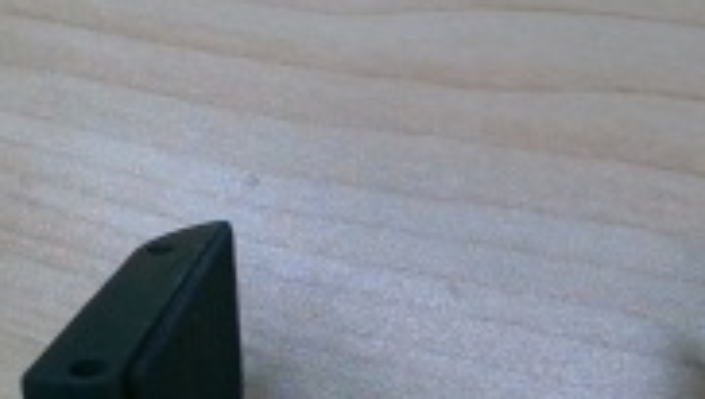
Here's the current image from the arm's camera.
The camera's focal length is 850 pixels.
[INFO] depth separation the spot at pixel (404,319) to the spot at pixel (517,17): 0.028 metres
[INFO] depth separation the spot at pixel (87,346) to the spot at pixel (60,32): 0.074 metres
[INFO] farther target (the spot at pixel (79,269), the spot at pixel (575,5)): the spot at pixel (575,5)
